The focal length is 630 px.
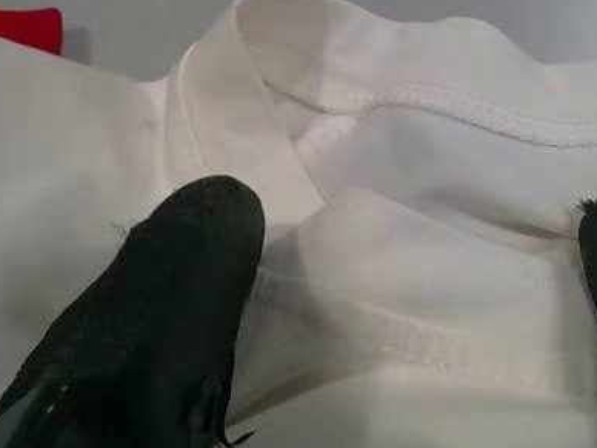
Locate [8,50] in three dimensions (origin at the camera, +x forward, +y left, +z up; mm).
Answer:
(123, 55, 33)

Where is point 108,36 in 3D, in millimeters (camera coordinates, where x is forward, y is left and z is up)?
(164, 48, 48)

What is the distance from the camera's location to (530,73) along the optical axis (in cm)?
11.5

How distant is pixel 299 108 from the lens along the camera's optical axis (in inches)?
4.96

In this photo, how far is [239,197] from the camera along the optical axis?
0.294ft

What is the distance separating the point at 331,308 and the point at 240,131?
4.2 centimetres

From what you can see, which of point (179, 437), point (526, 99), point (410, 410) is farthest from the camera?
point (526, 99)

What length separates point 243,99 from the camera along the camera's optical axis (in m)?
0.122

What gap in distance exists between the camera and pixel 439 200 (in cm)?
10.7

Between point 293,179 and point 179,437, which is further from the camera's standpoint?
point 293,179

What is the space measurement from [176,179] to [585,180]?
75 millimetres

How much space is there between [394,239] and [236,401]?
0.110 ft

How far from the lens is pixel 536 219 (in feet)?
0.338

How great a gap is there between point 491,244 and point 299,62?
0.185 ft

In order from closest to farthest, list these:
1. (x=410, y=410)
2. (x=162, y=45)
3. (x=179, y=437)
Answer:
(x=179, y=437), (x=410, y=410), (x=162, y=45)

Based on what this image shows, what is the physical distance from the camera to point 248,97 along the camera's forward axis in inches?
4.80

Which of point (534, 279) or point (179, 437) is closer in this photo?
point (179, 437)

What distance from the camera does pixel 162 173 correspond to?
0.408ft

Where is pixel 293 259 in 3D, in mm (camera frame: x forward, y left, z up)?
(103, 1, -6)

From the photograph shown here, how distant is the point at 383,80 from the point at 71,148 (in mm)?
61

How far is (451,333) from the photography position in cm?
9.3

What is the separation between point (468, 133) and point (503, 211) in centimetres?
1.6

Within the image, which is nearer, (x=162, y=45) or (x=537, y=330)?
(x=537, y=330)
